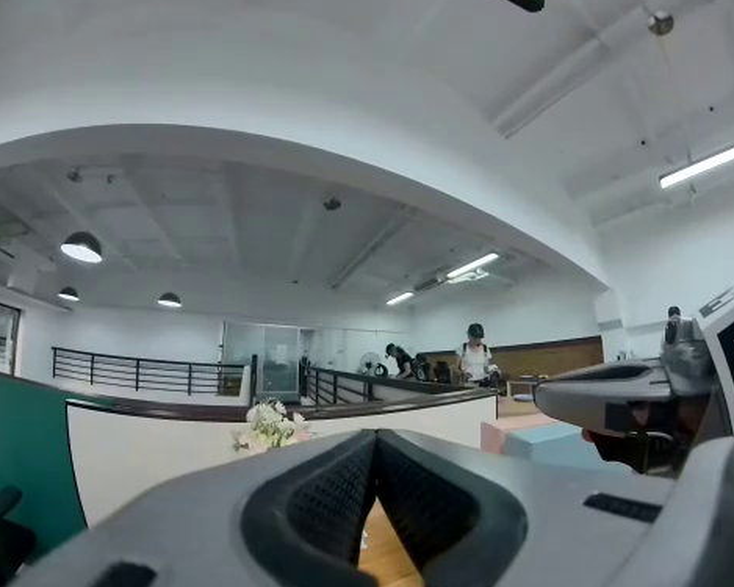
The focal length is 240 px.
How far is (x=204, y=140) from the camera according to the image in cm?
88.6

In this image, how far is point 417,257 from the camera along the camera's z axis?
4.914 m

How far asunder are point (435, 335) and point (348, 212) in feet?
12.980

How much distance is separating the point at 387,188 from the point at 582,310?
4.289m

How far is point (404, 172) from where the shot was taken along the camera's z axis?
4.050ft

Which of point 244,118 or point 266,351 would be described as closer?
point 244,118

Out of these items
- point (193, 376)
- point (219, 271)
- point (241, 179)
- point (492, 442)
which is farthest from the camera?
point (219, 271)

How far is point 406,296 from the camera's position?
19.677 ft

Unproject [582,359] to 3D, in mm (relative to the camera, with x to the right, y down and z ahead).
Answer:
(3731, 1069, 3105)

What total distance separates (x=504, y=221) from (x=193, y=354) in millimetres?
6052

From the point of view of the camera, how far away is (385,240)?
426.6 centimetres

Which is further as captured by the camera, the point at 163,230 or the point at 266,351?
the point at 266,351

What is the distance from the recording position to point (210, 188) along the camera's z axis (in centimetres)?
282.7

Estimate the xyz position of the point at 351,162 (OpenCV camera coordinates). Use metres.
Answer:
(-0.080, -0.667, 1.123)

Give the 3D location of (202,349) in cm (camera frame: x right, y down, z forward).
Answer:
(-374.1, 122.6, 464.5)

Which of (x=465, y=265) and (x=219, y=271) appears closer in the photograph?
(x=465, y=265)

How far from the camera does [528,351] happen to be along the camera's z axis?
4.080 m

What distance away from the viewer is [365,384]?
262.5 centimetres

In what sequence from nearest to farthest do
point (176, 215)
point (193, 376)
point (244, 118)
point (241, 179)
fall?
point (244, 118)
point (241, 179)
point (176, 215)
point (193, 376)

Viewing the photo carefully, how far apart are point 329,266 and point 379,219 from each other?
202.1 cm

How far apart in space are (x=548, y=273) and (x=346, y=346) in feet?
16.129

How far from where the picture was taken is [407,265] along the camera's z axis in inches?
206.96

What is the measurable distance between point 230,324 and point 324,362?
2491mm
